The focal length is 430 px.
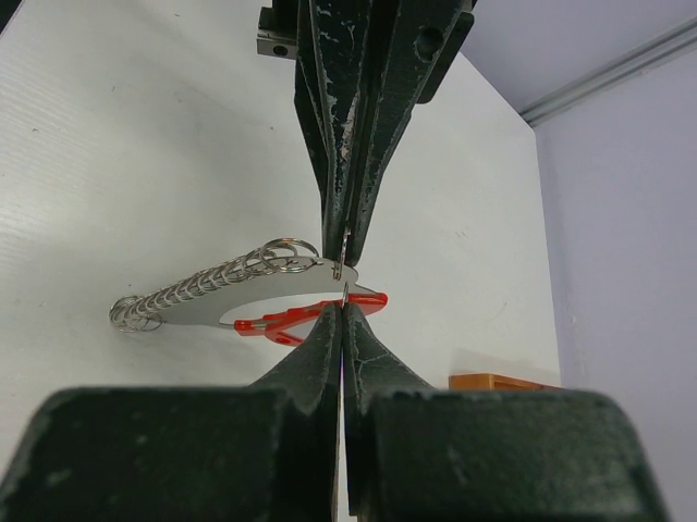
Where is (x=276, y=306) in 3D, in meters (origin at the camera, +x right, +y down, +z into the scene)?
(-0.054, 0.033, 0.318)

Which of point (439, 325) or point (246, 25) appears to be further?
point (439, 325)

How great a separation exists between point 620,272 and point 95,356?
0.663m

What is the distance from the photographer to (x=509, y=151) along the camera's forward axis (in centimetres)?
69.1

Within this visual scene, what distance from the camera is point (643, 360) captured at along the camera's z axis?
55.9 centimetres

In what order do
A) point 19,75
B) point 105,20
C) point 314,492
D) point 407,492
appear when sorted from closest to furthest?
point 407,492 < point 314,492 < point 19,75 < point 105,20

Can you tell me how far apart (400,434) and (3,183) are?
0.892 ft

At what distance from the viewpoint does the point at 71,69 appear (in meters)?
0.261

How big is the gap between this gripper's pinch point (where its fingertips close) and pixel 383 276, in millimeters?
261

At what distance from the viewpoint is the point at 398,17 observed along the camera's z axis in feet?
0.387

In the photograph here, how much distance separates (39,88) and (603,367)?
0.687 m

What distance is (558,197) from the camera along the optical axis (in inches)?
28.94

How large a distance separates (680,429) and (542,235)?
12.63 inches

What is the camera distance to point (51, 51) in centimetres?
25.6

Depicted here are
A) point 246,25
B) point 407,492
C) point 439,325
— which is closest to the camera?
point 407,492

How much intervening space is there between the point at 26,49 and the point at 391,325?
1.083 feet

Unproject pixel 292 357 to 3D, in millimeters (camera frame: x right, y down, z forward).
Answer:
(-12, 21, 94)

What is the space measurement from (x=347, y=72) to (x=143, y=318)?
182 mm

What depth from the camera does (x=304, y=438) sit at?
0.045 meters

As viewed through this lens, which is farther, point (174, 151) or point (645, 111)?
point (645, 111)

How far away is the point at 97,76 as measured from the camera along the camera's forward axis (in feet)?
0.888

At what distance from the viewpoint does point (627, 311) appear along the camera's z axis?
593 millimetres

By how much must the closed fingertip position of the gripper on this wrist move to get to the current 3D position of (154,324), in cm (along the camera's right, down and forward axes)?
(-11.5, 2.1, 10.6)

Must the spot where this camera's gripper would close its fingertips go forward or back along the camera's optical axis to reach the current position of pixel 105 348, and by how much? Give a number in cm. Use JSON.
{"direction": "forward", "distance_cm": 8.5}

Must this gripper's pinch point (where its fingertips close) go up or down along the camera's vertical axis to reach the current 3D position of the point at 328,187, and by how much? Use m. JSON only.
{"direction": "up", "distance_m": 0.043}

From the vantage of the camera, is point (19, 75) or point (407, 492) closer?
point (407, 492)

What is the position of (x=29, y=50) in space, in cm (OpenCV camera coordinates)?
(-18.7, -12.5, 24.8)
